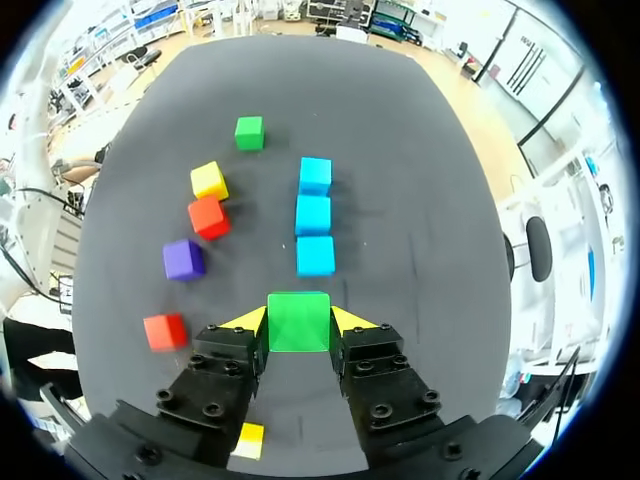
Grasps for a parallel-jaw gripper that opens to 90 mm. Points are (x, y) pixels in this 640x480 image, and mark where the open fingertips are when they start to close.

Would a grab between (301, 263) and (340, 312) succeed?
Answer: No

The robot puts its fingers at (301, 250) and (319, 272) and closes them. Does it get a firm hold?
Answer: No

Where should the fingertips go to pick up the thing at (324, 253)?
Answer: [[284, 259], [340, 259]]

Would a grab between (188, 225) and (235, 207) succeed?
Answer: Yes

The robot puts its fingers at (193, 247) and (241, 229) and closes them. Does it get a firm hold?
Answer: No

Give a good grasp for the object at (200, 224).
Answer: [[191, 231], [236, 210]]

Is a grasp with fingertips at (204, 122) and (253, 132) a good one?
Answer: No

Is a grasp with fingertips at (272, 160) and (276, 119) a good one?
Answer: No

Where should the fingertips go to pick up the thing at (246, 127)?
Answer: [[231, 139], [272, 137]]

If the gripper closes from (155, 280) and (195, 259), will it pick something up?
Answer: No

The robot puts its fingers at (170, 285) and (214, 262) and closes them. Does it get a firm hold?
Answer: Yes

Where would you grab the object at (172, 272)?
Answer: [[181, 238], [196, 290]]

